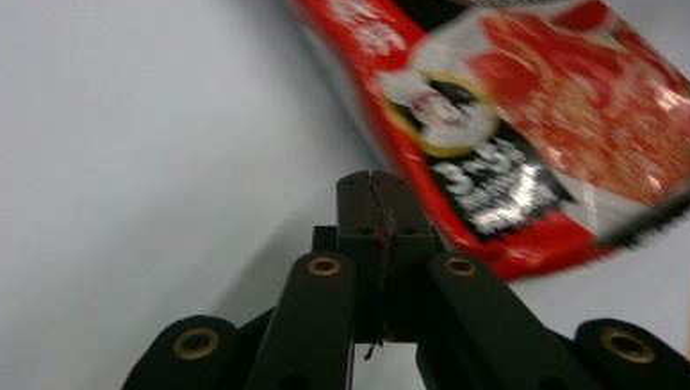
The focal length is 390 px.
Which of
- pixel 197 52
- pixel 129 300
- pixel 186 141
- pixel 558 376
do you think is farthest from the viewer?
pixel 197 52

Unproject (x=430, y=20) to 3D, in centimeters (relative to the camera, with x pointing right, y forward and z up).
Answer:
(3.3, 15.1, 6.8)

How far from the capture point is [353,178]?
0.340ft

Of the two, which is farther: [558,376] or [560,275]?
[560,275]

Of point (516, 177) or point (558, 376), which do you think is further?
point (516, 177)

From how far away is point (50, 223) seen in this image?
114mm

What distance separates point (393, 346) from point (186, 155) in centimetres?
9.3

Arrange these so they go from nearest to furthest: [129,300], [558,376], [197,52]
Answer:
[558,376] → [129,300] → [197,52]

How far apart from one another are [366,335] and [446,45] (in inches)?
4.26

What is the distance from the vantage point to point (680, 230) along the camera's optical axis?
0.156 m

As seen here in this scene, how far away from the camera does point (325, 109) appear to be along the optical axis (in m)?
0.153

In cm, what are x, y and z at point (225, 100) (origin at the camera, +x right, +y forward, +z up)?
(-4.6, 14.7, 3.6)

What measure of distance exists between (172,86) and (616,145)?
15.3 cm

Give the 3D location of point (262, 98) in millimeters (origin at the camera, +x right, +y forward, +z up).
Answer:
(-32, 150, 38)

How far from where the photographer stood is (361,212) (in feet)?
0.280

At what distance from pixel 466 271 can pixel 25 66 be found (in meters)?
0.167

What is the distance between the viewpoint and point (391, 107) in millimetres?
119

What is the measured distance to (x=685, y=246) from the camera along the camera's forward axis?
0.501 feet

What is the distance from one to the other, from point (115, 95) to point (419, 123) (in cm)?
11.1

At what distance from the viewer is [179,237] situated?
0.391 ft

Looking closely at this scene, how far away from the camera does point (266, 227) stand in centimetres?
12.6

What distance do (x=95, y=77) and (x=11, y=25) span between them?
0.141 feet
